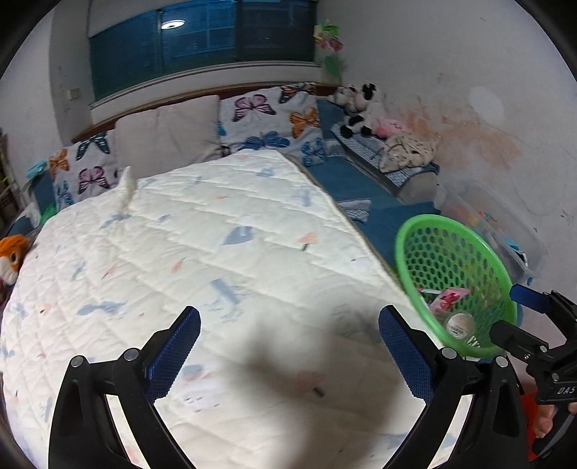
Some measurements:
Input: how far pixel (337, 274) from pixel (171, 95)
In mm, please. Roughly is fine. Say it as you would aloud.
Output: One thousand eight hundred seventy-three millimetres.
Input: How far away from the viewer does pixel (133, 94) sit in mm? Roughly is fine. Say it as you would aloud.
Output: One thousand one hundred thirty-five millimetres.
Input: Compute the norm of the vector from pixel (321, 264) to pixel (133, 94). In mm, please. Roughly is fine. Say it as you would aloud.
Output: One thousand nine hundred sixty-eight millimetres.
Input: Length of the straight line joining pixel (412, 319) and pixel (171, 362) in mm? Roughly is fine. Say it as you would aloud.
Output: Two hundred thirty-seven millimetres.
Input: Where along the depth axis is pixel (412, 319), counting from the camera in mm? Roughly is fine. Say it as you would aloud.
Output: Two hundred thirteen millimetres.
